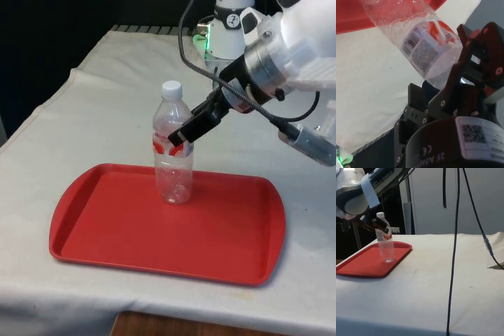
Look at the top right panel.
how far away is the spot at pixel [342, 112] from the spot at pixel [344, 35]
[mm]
Roughly 287 mm in a straight line.
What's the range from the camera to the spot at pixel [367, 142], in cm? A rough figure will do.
102 cm or so.
